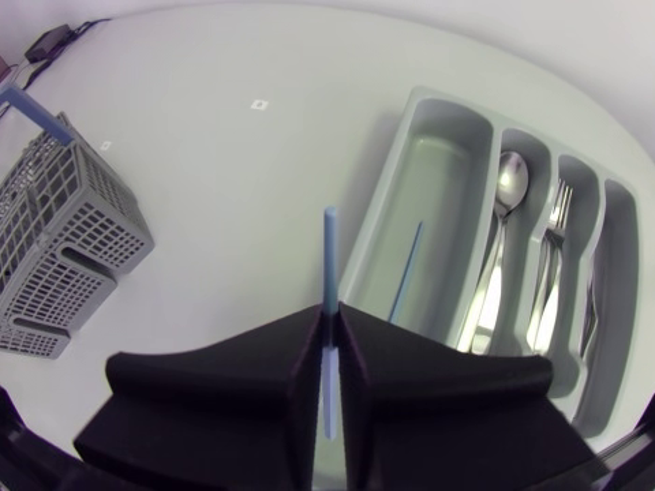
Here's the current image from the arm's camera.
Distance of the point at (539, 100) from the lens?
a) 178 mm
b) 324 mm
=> b) 324 mm
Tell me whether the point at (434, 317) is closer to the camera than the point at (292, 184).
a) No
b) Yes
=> b) Yes
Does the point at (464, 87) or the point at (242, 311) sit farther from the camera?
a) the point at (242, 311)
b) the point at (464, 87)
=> b) the point at (464, 87)
